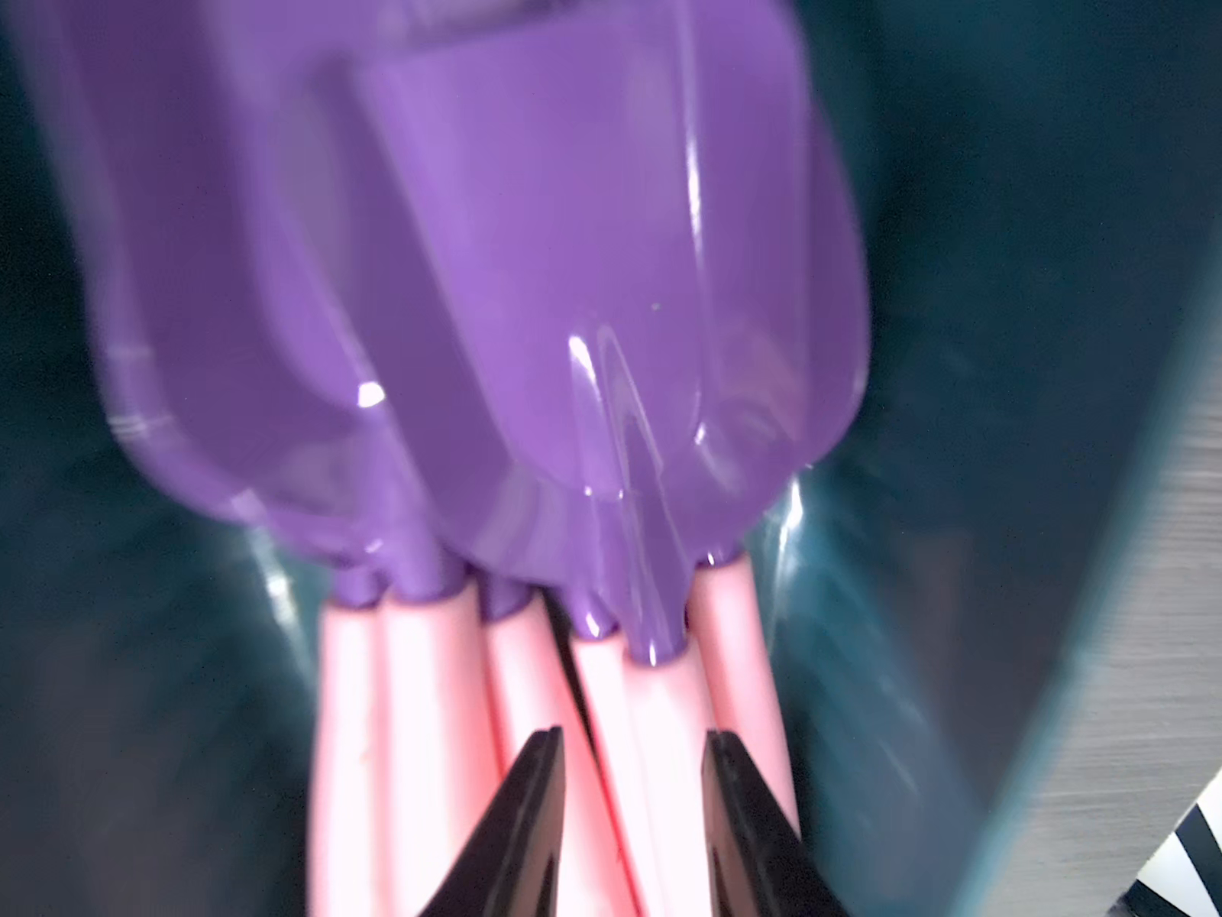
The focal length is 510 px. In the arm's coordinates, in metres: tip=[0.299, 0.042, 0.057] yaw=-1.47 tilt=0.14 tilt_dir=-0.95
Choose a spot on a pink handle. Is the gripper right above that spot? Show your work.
Pink handle: pixel (525, 670)
Going straight down, the gripper lands at: (638, 690)
Gap right in the picture ≈ -0.024 m
Gap up in the picture ≈ 0.002 m
Picture right, in the arm's axes = (cos(yaw), sin(yaw)) = (cos(-1.47), sin(-1.47)) = (0.101, -0.995)
Picture up, in the arm's axes = (-sin(yaw), cos(yaw)) = (0.995, 0.101)
Move = gap right · picture right + gap up · picture up = -0.024 · (0.101, -0.995) + 0.002 · (0.995, 0.101) = (0.000, 0.024) m
Goal = tip + move = (0.299, 0.042) + (0.000, 0.024) = (0.299, 0.066) m
Length of the move = √(0.000² + 0.024²) = 0.024 m
Lined up (within 0.02 m)? 0.024 ≥ 0.02, so no
